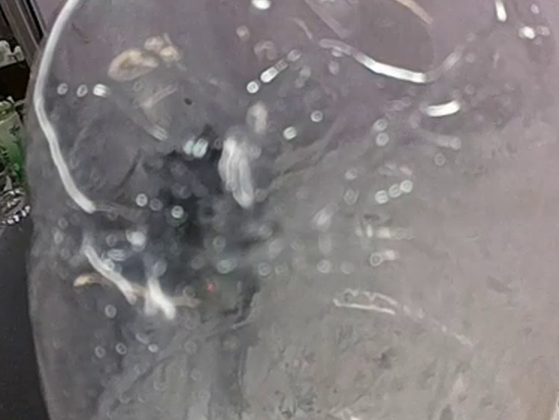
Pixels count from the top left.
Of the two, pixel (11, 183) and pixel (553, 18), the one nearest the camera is pixel (553, 18).
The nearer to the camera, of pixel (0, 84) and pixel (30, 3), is pixel (30, 3).
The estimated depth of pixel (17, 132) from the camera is 78.9 cm.
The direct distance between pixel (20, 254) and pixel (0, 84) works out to 69.1 cm.
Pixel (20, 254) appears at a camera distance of 70.6 cm.
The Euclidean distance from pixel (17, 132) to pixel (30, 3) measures 24.0 cm.
